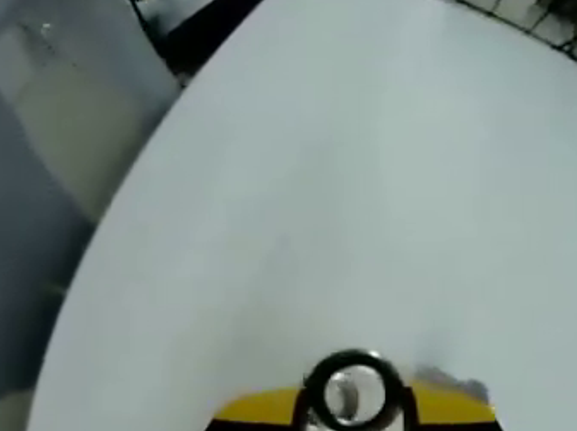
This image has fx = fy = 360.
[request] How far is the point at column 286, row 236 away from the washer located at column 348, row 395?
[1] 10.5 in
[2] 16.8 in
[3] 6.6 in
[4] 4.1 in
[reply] [4] 4.1 in
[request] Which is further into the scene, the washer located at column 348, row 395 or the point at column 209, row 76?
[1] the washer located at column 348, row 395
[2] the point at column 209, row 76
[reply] [2] the point at column 209, row 76
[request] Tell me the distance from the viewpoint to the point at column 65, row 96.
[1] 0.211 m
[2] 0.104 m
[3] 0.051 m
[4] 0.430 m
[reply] [1] 0.211 m
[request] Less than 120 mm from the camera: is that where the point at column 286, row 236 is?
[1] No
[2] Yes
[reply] [1] No
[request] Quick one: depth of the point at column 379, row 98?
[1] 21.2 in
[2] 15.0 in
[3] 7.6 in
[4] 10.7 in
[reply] [4] 10.7 in
